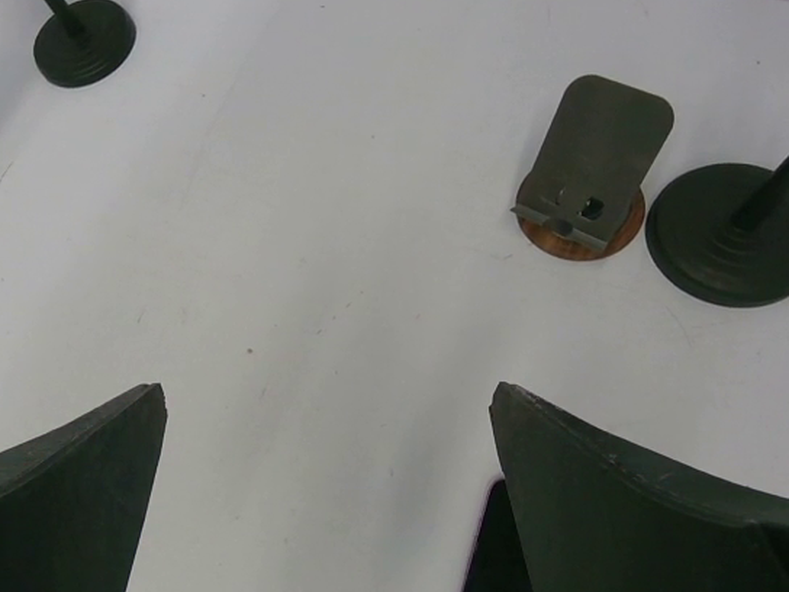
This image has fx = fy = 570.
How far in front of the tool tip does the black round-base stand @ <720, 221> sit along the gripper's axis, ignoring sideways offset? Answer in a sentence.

Projected onto the approach axis, the distance from the fingertips to the black round-base stand @ <720, 221> comes to 0.231 m.

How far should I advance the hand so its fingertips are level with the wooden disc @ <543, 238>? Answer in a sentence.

Depth-wise, along the approach, the wooden disc @ <543, 238> lies in front of the fingers by 0.248 m.

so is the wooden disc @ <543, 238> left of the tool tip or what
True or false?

False.

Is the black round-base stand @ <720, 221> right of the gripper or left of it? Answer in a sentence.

With respect to the fingers, the black round-base stand @ <720, 221> is located on the right.

